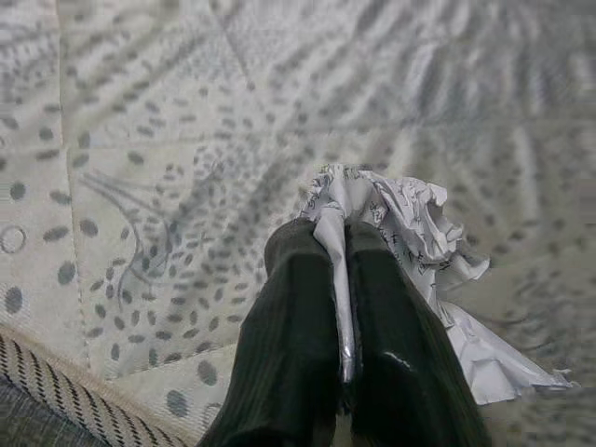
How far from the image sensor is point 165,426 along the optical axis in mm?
117

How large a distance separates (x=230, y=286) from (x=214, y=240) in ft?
0.071

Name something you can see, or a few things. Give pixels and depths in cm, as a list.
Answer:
- crumpled paper (410,233): 11.0 cm

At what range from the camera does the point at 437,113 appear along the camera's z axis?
0.257m

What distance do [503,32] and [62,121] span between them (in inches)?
15.74

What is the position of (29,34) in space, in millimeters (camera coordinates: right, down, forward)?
(-150, -105, 212)

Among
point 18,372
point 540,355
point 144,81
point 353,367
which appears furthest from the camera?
point 144,81

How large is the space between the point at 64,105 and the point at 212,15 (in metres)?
0.134

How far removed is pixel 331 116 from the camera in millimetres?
227

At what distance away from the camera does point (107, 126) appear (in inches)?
7.18

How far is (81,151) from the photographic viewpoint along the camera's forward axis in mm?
170

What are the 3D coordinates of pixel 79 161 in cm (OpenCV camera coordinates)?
(-9.6, -2.7, 16.7)

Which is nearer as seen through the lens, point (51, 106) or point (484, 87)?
point (51, 106)

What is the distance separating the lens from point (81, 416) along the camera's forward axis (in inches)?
4.48

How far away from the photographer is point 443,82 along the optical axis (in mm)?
285

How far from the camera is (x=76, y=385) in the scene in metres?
0.118

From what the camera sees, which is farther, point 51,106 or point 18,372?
point 51,106
